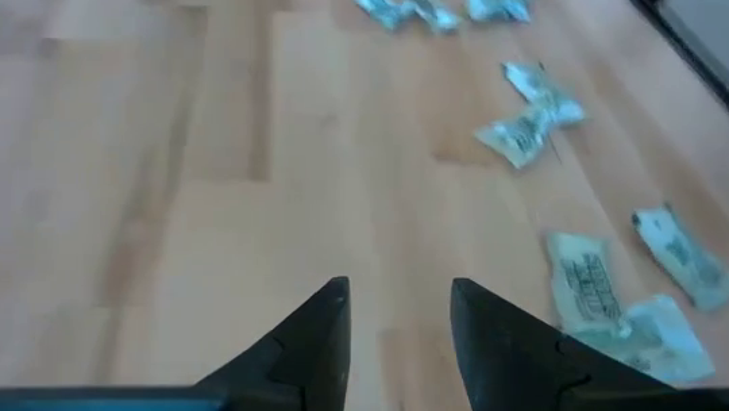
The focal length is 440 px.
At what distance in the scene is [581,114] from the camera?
0.891 feet

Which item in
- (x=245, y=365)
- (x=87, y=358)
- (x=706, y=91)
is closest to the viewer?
(x=245, y=365)

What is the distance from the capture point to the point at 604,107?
0.292 m

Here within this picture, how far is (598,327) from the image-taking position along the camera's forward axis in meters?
0.188

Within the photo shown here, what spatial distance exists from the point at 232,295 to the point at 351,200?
72mm

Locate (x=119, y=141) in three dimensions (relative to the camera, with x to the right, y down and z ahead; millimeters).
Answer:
(-122, -32, 217)

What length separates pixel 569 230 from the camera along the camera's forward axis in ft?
0.731

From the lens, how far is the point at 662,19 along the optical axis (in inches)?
14.97

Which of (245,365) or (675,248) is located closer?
(245,365)

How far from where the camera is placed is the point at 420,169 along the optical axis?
234 mm

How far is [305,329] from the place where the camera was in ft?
0.248

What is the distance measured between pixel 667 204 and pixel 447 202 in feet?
0.427

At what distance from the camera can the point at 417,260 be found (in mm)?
199

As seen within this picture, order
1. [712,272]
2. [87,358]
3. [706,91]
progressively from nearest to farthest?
1. [87,358]
2. [712,272]
3. [706,91]

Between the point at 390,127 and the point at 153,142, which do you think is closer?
the point at 153,142

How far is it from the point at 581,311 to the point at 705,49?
29.4 cm

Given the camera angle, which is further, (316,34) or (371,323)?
(316,34)

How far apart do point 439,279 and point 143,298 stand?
0.404 ft

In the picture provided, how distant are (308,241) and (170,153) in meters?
0.085

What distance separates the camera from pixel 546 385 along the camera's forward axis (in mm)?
61

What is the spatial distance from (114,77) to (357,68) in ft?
0.462

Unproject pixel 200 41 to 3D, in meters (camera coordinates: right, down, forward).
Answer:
(-0.102, -0.102, 0.275)

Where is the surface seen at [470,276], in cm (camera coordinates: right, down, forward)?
(4.8, 3.2, 19.8)
